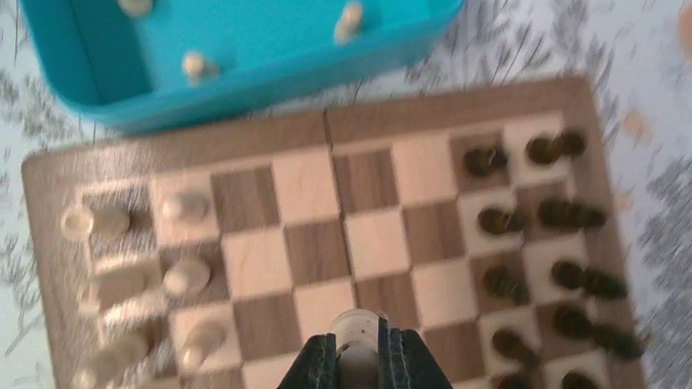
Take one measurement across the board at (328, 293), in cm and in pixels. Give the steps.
Actual size ≈ 28.6 cm
Edge pixels: (48, 331), (622, 255)
Size in the image = sqrt((622 - 48)^2 + (331 - 255)^2) = 579 px
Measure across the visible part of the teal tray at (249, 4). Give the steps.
Actual size ≈ 17.4 cm
Edge pixels: (33, 41), (435, 41)
Size in the image = 435 - 33 = 402 px
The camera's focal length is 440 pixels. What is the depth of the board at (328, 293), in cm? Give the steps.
Depth = focal length * actual size / size in the image = 440 * 28.6 / 579 = 21.7 cm
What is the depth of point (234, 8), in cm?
23.6
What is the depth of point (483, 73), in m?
0.25
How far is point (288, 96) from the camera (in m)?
0.23
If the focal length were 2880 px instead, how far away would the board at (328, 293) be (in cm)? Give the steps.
Depth = focal length * actual size / size in the image = 2880 * 28.6 / 579 = 142.3 cm
